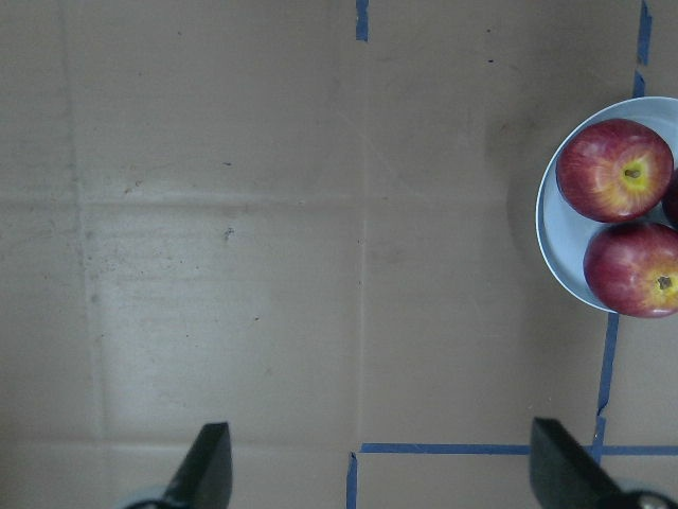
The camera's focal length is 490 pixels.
Say someone nudges the plate at (566, 232) straight away from the middle of the picture. Would it slide left or right?
(a) left
(b) right
=> b
Which way does the apple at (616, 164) travel if it's shoved outward, away from the photo's middle, right or left?
(a) right
(b) left
=> a
